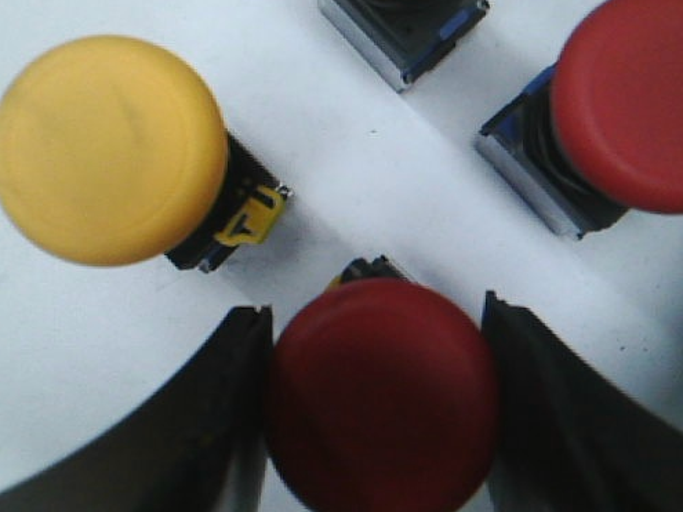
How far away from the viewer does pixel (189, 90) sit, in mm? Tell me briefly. About 109 millimetres from the camera.
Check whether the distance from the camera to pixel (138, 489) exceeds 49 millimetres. yes
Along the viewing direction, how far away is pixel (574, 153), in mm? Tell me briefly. Maybe 108 millimetres.
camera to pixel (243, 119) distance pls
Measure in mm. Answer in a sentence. I'd estimate 183 millimetres.
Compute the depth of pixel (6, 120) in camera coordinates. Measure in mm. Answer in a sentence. Its depth is about 110 millimetres.
